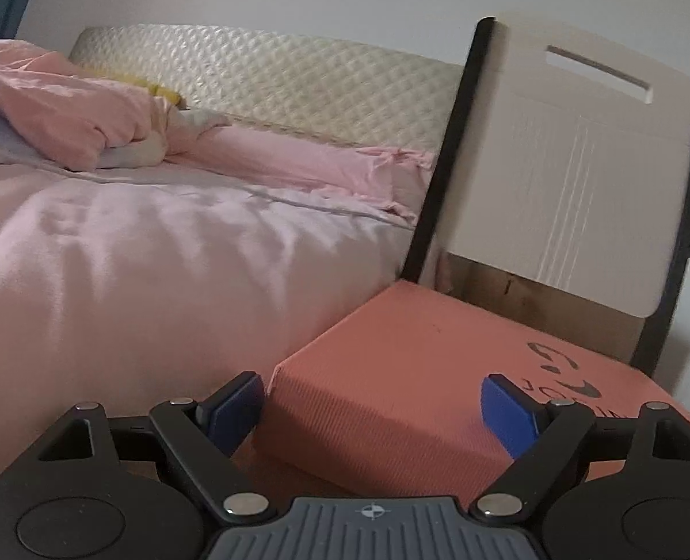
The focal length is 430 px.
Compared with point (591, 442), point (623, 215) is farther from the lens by 351 mm.
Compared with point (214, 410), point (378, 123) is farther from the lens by 1117 mm.
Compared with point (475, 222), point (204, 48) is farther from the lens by 877 mm.
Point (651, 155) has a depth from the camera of 412 mm.
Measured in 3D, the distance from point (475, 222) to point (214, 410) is 422 mm.
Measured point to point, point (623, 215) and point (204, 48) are 1468 mm apart.
